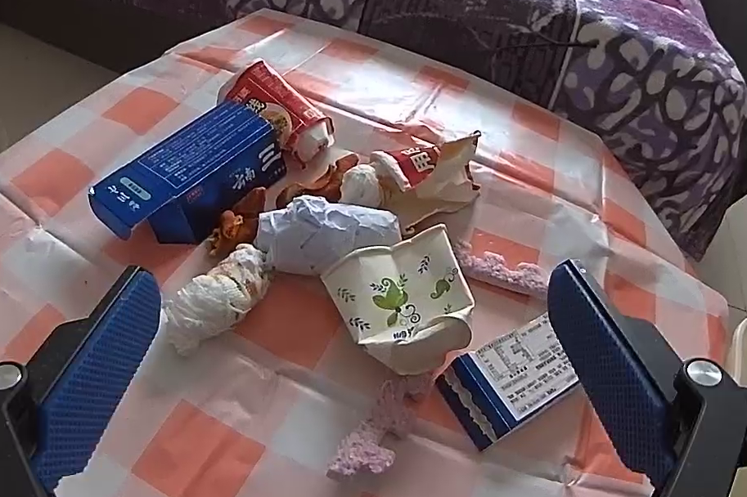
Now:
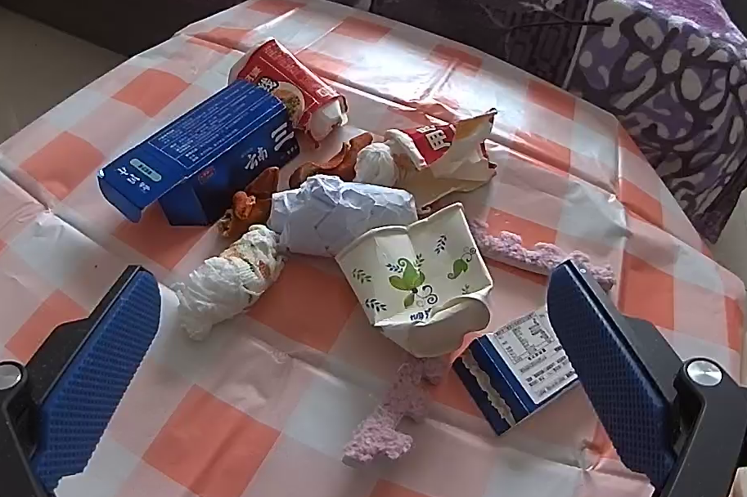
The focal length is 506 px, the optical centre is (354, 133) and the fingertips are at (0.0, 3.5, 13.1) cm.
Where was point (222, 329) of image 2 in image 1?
[210, 345]
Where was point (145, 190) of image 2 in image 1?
[134, 208]
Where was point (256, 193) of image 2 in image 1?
[243, 213]
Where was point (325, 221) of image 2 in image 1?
[310, 242]
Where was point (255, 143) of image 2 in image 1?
[243, 163]
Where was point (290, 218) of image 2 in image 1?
[276, 238]
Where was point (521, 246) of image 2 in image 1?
[504, 266]
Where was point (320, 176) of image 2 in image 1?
[306, 196]
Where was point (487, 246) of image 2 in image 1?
[469, 266]
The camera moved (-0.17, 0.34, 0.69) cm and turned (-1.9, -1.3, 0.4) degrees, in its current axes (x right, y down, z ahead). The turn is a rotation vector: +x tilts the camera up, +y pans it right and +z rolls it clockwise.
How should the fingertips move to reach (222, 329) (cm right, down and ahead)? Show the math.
Match in image 1: (210, 345)
Lens distortion: too large to triangulate
Depth by eye ≈ 27.5 cm
Right of the camera ≈ -7.8 cm
Down from the camera ≈ 11.6 cm
Offset = (right, down, depth) - fingertips = (-7.8, 11.6, 27.5) - (0.0, 3.5, 13.1) = (-7.8, 8.1, 14.4) cm
Would the fingertips close on that exact spot? no
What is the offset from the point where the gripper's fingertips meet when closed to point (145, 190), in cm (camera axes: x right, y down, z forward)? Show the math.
Match in image 1: (134, 208)
Lens distortion: too large to triangulate
Depth by eye ≈ 30.4 cm
Right of the camera ≈ -13.4 cm
Down from the camera ≈ 3.6 cm
Offset = (right, down, depth) - fingertips = (-13.4, 3.6, 30.4) - (0.0, 3.5, 13.1) = (-13.4, 0.1, 17.3) cm
Would the fingertips close on that exact spot? no
